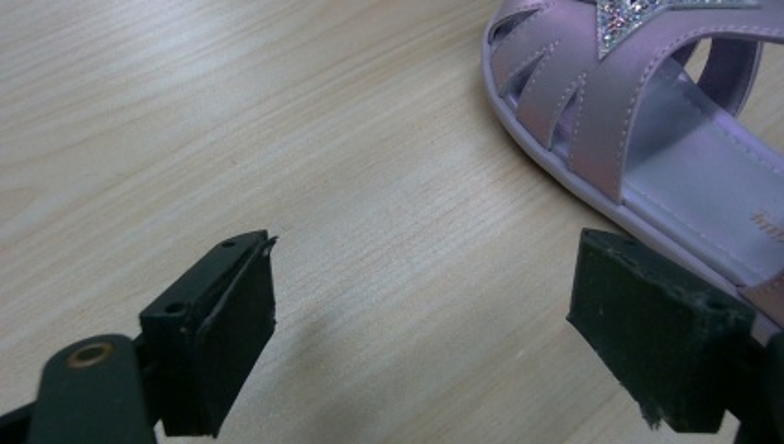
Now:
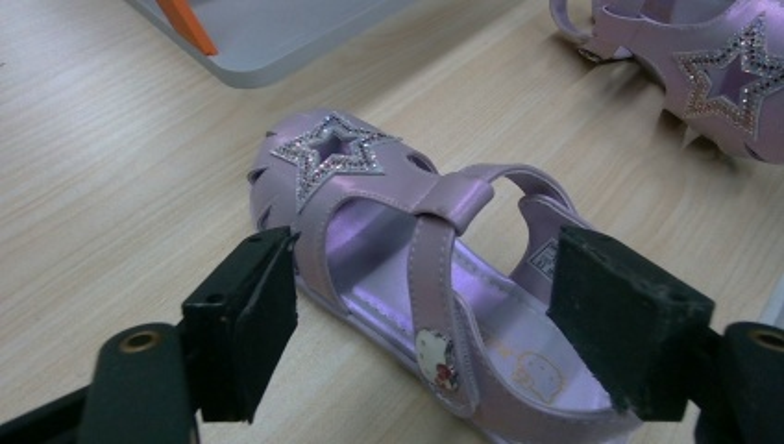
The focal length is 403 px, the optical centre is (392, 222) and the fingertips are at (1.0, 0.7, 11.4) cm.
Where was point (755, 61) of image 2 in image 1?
out of view
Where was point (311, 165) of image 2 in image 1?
[622, 1]
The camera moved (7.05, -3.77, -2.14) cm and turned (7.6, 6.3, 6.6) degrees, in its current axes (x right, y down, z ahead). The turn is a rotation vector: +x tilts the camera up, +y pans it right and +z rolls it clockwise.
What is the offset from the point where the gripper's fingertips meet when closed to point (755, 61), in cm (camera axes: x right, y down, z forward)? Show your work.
In image 1: out of view, so can't triangulate
Estimated depth ≈ 16.7 cm
Right of the camera ≈ 15.2 cm
Down from the camera ≈ -6.7 cm
Offset = (right, down, depth) - fingertips = (15.2, -6.7, 16.7) - (1.0, 0.7, 11.4) = (14.2, -7.4, 5.3) cm
Would the fingertips close on that exact spot? no
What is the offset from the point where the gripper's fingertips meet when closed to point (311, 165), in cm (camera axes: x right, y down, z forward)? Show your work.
In image 1: (622, 1)
Lens distortion: small
Corrected for the turn = (622, 1) rotated by (-7.6, -6.3, -6.6) degrees = (534, 55)
Shift in x = 534 - 311 = 223 px
Pixels from centre = 534 - 392 = 142 px
Depth = (focal length * move right - pixels from centre * move ahead) / shift = (403 * 7.05 - 142 * (-2.14)) / 223 = (2841.15 - (-303.88)) / 223 = 3145.03 / 223 = 14.1 cm
Right of the camera = (x - centre x) * depth / focal length = (311 - 392) * 14.1 / 403 = -2.8 cm
Down from the camera = (y - centre y) * depth / focal length = (165 - 222) * 14.1 / 403 = -2.0 cm
Offset = (right, down, depth) - fingertips = (-2.8, -2.0, 14.1) - (1.0, 0.7, 11.4) = (-3.8, -2.7, 2.7) cm
Would the fingertips close on that exact spot? no
